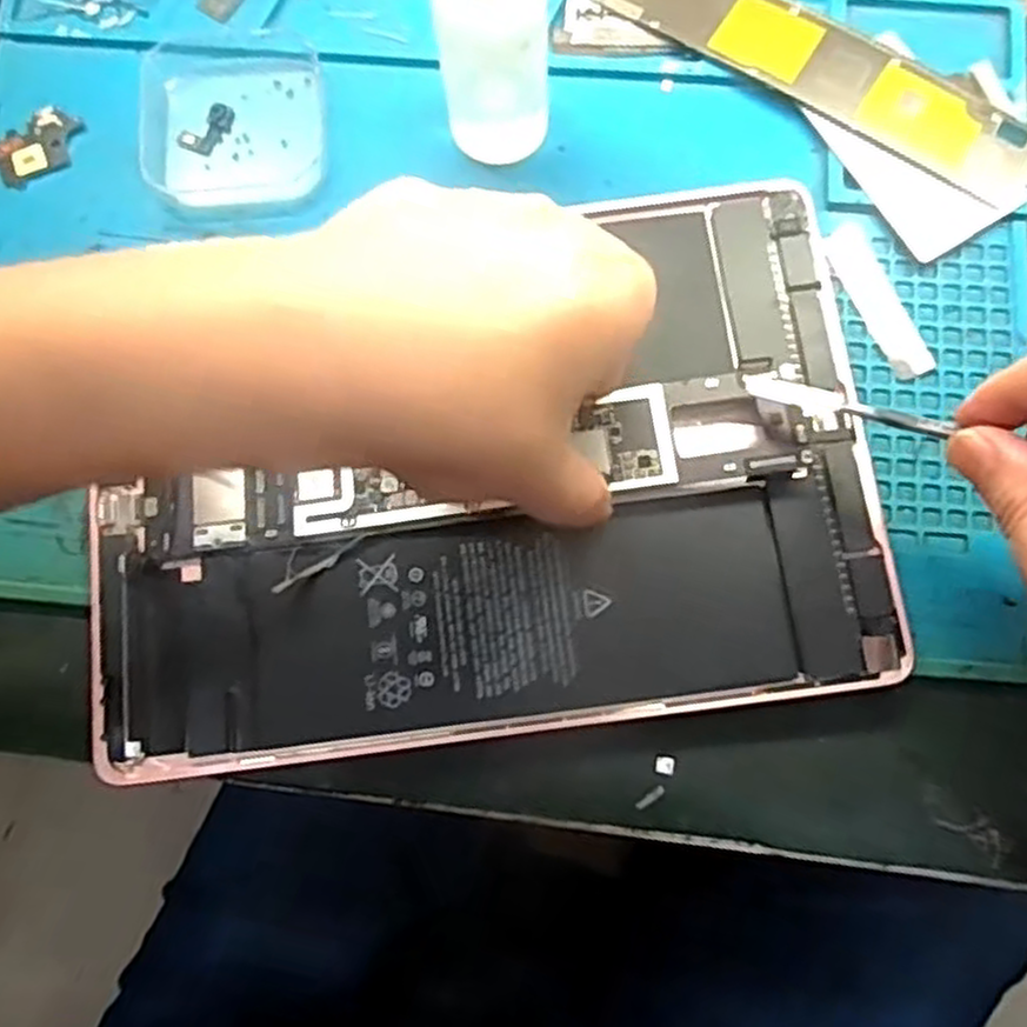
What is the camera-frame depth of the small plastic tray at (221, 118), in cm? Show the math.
Opposite edges: (140, 127), (325, 127)
Actual size across the view: about 6.7 cm
Size in pixels = 325 - 140 = 185 px
Focal length: about 870 px
Depth = focal length * actual size / size in pixels = 870 * 6.7 / 185 = 31.5 cm
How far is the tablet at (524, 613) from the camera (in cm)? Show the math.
Opposite edges: (89, 531), (862, 433)
Actual size across the view: about 25.2 cm
Size in pixels = sqrt((862 - 89)^2 + (531 - 433)^2) = 779 px
Depth = focal length * actual size / size in pixels = 870 * 25.2 / 779 = 28.1 cm
